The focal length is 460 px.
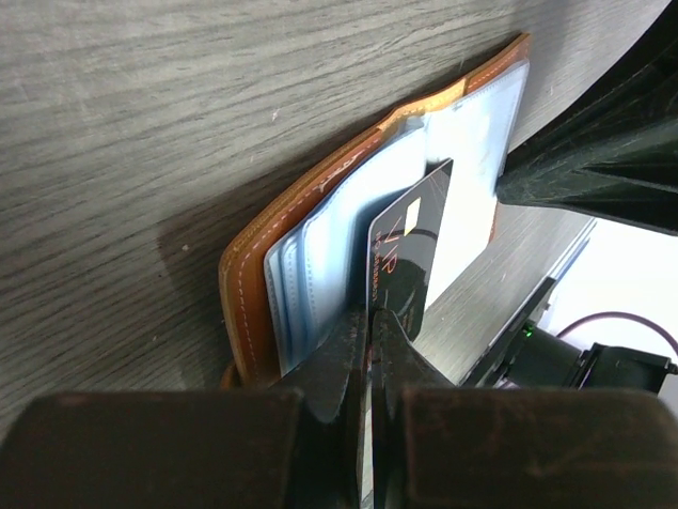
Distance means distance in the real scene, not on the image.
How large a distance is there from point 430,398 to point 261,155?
0.077 m

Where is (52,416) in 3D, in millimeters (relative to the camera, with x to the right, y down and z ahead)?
(-20, 12, 34)

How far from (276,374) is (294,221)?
4.0cm

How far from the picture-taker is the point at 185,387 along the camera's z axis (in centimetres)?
11.4

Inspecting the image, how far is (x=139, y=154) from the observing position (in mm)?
79

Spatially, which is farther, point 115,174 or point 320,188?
point 320,188

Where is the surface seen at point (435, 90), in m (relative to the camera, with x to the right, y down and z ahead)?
(0.030, -0.051, 0.142)

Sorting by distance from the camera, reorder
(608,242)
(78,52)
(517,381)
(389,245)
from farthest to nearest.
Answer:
(608,242) > (517,381) > (389,245) > (78,52)

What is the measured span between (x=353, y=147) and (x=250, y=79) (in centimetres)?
3.6

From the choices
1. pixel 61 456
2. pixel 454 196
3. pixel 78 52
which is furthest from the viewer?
pixel 454 196

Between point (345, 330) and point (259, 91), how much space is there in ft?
0.192

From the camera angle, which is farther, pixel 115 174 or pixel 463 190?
pixel 463 190

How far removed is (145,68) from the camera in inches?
2.90

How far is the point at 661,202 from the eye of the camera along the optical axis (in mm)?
177

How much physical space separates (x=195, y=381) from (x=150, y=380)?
14 millimetres

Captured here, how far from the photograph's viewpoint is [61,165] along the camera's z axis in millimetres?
71

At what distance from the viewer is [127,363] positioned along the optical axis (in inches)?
3.82

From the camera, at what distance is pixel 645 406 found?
0.032m

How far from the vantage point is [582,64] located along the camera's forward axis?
25.2 cm

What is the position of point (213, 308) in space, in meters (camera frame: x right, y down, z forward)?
(-0.029, 0.013, 0.109)

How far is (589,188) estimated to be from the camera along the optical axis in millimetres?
181

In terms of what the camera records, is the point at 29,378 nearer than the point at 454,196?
Yes

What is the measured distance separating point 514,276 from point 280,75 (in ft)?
1.033
